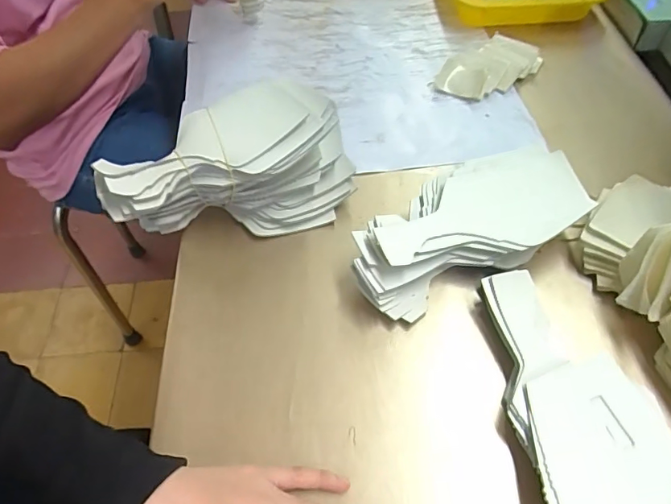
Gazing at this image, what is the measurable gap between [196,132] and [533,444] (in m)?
0.362

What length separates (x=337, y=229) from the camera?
0.451m

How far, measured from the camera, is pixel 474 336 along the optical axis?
0.386 meters

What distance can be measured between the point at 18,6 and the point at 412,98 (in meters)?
0.491

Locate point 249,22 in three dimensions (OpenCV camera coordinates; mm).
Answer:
(-112, -301, 638)

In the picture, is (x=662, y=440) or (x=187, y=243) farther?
(x=187, y=243)

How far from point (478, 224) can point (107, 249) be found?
3.537 feet

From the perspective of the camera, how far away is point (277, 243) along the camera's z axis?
1.464ft

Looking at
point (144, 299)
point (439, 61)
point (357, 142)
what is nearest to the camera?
point (357, 142)

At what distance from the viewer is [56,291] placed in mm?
1225

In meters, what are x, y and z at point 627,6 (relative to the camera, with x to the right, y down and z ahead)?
(0.340, -0.285, 0.568)

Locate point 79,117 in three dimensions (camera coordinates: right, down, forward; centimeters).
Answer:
(-36.2, -18.9, 68.9)

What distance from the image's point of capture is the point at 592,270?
0.404 meters

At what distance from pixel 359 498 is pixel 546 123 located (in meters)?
0.419

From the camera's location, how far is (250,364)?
0.390m

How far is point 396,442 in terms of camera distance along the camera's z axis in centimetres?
34.3

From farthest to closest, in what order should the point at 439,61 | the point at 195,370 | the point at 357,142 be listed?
the point at 439,61, the point at 357,142, the point at 195,370

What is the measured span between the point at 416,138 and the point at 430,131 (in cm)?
1.7

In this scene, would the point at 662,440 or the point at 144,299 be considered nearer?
the point at 662,440

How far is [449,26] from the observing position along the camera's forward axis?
0.601 meters

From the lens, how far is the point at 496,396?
14.19 inches

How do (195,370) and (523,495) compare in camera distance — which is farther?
(195,370)

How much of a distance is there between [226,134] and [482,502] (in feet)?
1.140
